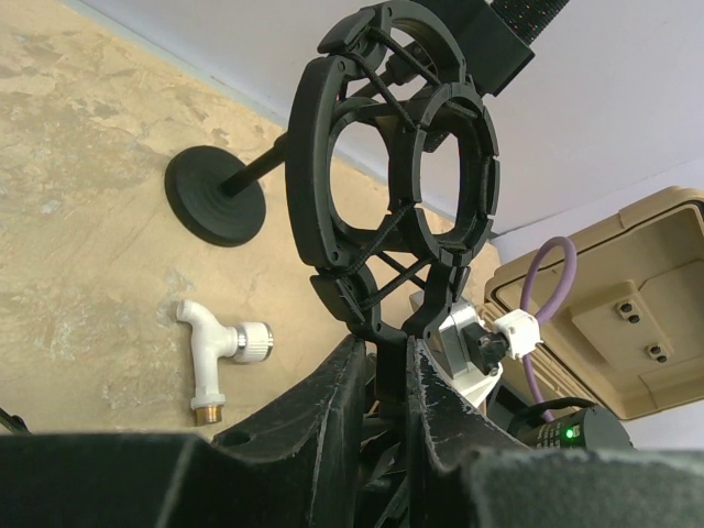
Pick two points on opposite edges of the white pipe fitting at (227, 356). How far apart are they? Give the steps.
Actual size ≈ 6.8 cm
Endpoints: (192, 362), (270, 350)
Size in pixels = √((270 − 192)² + (362 − 350)²) = 79 px
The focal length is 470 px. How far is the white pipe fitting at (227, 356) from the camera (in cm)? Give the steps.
Depth = focal length × actual size ÷ size in pixels = 470 × 6.8 ÷ 79 = 40.5 cm
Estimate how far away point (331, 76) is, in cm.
11.3
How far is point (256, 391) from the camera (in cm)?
45.8
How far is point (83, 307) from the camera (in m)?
0.358
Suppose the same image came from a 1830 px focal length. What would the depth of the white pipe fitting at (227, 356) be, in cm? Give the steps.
Depth = focal length × actual size ÷ size in pixels = 1830 × 6.8 ÷ 79 = 157.5 cm
